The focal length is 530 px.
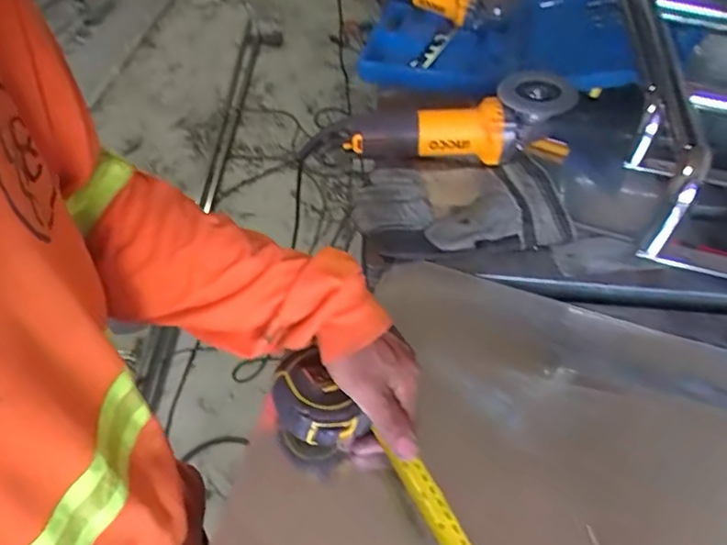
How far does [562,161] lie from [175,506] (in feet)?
2.091

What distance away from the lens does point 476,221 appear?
603mm

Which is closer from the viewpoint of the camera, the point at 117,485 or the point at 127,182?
the point at 117,485

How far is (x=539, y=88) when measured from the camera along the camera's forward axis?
0.637m

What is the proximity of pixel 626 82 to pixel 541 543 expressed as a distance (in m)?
0.572

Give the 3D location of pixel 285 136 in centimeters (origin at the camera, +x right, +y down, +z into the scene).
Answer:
(-31.9, -56.1, 218.8)

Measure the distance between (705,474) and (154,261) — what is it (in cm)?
48.5

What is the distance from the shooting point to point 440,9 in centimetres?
87.6

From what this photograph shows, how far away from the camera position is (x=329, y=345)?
41.1 centimetres

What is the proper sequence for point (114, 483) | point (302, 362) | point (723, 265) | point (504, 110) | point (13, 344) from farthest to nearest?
1. point (504, 110)
2. point (723, 265)
3. point (302, 362)
4. point (114, 483)
5. point (13, 344)

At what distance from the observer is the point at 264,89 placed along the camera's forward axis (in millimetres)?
2334

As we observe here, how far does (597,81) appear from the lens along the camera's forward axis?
0.806m

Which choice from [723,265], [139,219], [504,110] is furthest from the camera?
[504,110]

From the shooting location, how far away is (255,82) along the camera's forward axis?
233.2cm

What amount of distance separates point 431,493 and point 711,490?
25.2 cm

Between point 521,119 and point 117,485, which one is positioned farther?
point 521,119

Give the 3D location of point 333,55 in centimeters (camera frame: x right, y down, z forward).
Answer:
(-14.6, -106.5, 260.9)

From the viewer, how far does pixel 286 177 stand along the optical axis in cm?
195.0

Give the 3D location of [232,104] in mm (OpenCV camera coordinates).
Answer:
(-556, -716, 2260)

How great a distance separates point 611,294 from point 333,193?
1.531 m

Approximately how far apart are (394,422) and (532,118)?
427 millimetres

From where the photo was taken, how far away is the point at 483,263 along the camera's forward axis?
1.964 ft
